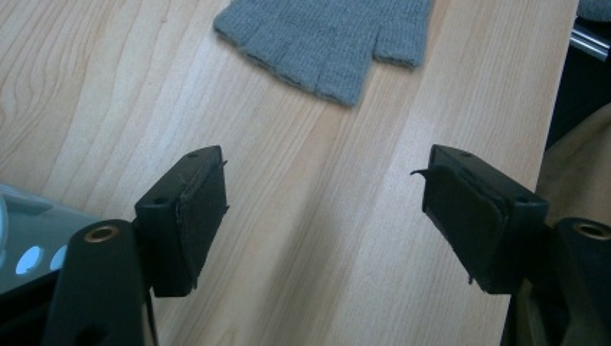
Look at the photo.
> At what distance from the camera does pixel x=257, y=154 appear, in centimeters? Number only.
16.6
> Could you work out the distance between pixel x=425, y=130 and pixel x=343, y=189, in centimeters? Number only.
6.0
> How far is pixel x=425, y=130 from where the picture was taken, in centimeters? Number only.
17.8
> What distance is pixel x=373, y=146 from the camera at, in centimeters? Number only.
17.3
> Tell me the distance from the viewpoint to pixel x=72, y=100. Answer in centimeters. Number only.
16.4
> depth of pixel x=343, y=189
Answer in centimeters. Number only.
16.6
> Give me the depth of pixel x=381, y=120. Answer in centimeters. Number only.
17.7
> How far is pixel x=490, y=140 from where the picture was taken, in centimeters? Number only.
18.1
